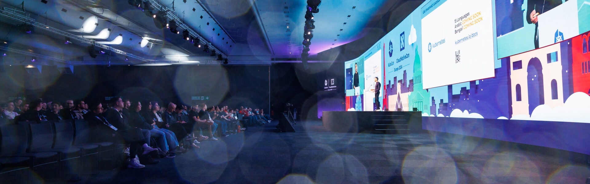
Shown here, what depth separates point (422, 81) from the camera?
8.10m

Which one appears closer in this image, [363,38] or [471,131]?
[471,131]

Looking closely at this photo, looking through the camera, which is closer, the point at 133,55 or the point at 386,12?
the point at 386,12

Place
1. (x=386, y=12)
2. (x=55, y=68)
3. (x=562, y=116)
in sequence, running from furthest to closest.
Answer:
1. (x=55, y=68)
2. (x=386, y=12)
3. (x=562, y=116)

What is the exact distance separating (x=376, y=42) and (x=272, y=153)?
28.4ft

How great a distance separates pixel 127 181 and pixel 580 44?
556 cm

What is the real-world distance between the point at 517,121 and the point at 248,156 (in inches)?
174

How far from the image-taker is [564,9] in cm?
404

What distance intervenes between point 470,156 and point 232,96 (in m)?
15.4

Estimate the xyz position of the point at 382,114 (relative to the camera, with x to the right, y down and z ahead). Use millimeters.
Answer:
(2558, 668, 8797)

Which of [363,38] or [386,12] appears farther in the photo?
[363,38]

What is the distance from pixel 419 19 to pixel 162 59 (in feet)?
47.8

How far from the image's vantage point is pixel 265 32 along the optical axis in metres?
13.0

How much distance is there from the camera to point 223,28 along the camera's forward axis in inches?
545

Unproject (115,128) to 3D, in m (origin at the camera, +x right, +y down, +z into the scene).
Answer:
(-2.31, 0.47, 3.89)

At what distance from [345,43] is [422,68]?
7.38m

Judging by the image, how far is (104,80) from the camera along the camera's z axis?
18000mm

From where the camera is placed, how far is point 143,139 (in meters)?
3.94

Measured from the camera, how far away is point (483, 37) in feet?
18.5

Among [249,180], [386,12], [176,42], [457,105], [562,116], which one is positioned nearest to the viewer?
[249,180]

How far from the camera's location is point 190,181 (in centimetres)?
303

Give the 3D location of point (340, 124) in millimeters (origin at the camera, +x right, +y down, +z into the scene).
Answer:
(1452, 1051, 9602)

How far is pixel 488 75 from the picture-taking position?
18.5 feet
